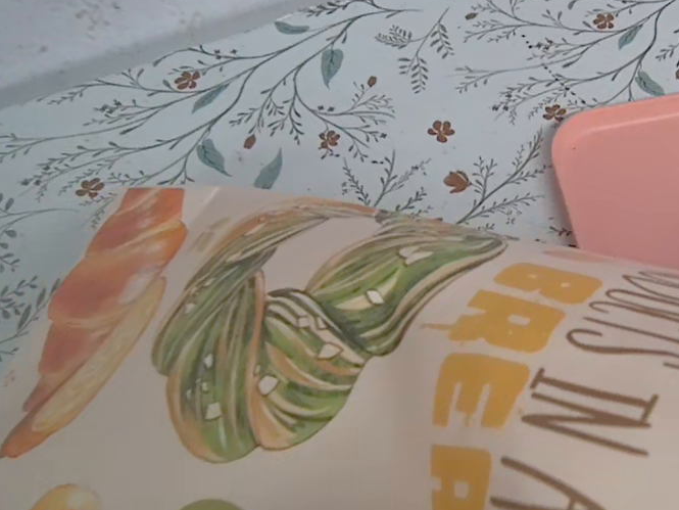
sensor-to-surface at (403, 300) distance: 6.1 in.
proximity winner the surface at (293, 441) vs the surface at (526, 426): The surface at (526, 426).
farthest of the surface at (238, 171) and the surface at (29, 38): The surface at (29, 38).
